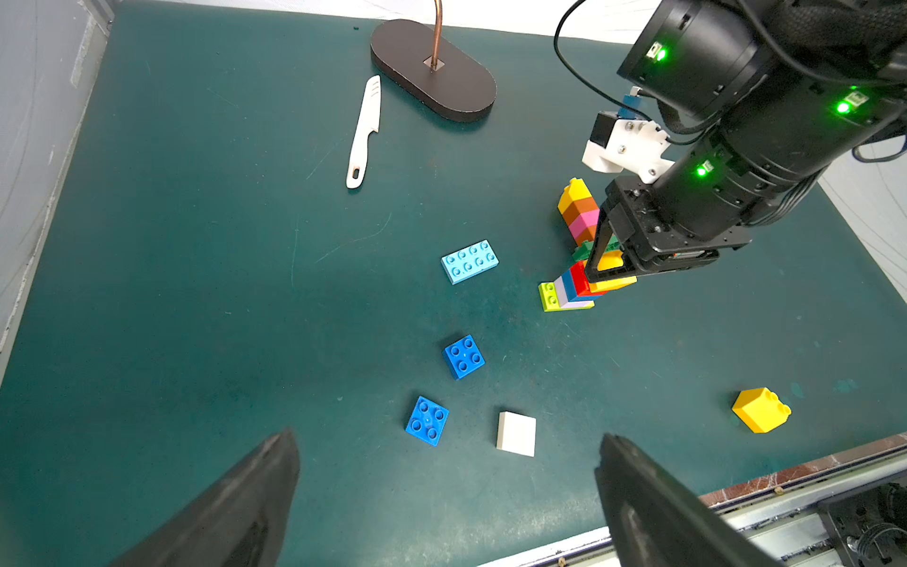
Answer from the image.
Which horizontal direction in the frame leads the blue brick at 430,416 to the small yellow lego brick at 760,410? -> right
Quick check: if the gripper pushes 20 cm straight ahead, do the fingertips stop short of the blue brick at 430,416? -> no
